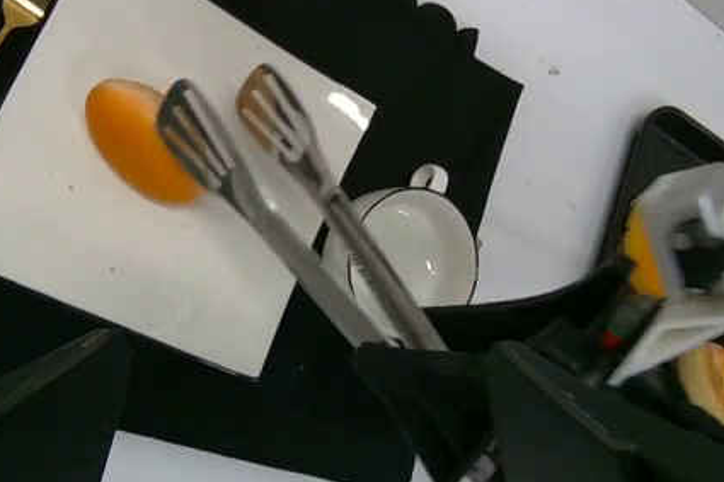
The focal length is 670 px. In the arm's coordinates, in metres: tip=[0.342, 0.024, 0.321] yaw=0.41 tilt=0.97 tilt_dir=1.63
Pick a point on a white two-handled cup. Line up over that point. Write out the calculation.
White two-handled cup: pixel (423, 234)
Spot straight below the gripper: (110, 298)
Offset right in the image ≈ 0.215 m
Offset up in the image ≈ 0.046 m
Image right, in the arm's axes = (cos(yaw), sin(yaw)) = (cos(0.41), sin(0.41)) = (0.917, 0.399)
Image up, in the arm's axes = (-sin(yaw), cos(yaw)) = (-0.399, 0.917)
Move = offset right · image right + offset up · image up = 0.215 · (0.917, 0.399) + 0.046 · (-0.399, 0.917) = (0.179, 0.128) m
Goal = tip + move = (0.342, 0.024) + (0.179, 0.128) = (0.521, 0.152) m
Length of the move = √(0.179² + 0.128²) = 0.220 m
Lined up already (within 0.02 m)? 0.220 ≥ 0.02, so no
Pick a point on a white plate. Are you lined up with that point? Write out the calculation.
White plate: pixel (45, 217)
Spot straight below the gripper: (110, 298)
Offset right in the image ≈ -0.038 m
Offset up in the image ≈ 0.049 m
Image right, in the arm's axes = (cos(yaw), sin(yaw)) = (cos(0.41), sin(0.41)) = (0.917, 0.399)
Image up, in the arm's axes = (-sin(yaw), cos(yaw)) = (-0.399, 0.917)
Move = offset right · image right + offset up · image up = -0.038 · (0.917, 0.399) + 0.049 · (-0.399, 0.917) = (-0.054, 0.030) m
Goal = tip + move = (0.342, 0.024) + (-0.054, 0.030) = (0.288, 0.054) m
Length of the move = √((-0.054)² + 0.030²) = 0.062 m
Lined up (within 0.02 m)? 0.062 ≥ 0.02, so no
